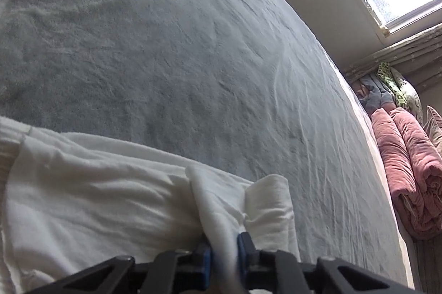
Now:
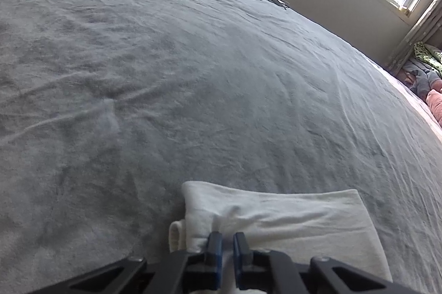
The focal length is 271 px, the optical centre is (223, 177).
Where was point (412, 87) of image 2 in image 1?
[362, 99]
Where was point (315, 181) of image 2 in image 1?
[200, 136]
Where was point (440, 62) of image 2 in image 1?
[399, 88]
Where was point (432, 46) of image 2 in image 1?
[398, 71]
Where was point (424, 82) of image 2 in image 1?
[376, 100]
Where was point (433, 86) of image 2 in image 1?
[383, 106]
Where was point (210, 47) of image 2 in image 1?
out of view
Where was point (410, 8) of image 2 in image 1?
[391, 31]
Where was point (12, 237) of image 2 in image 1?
out of view
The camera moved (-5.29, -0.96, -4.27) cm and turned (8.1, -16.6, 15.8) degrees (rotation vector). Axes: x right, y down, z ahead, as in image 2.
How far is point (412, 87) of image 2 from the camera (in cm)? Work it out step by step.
Same point in image 1: (362, 99)
Lens distortion: too large to triangulate
Depth by eye ≈ 151.4 cm
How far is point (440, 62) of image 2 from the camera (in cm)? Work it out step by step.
Same point in image 1: (399, 88)
Lens distortion: too large to triangulate
Depth by eye ≈ 139.3 cm
